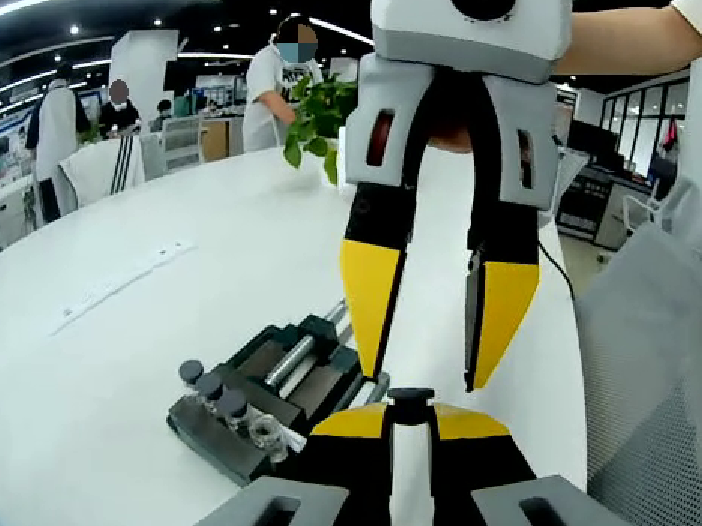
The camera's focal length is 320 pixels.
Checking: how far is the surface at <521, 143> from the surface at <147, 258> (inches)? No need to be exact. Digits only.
21
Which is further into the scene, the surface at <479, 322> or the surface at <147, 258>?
surface at <147, 258>
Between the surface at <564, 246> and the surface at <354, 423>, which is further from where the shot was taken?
surface at <564, 246>
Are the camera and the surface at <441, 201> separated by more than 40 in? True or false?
False
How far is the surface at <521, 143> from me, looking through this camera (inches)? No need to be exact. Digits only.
4
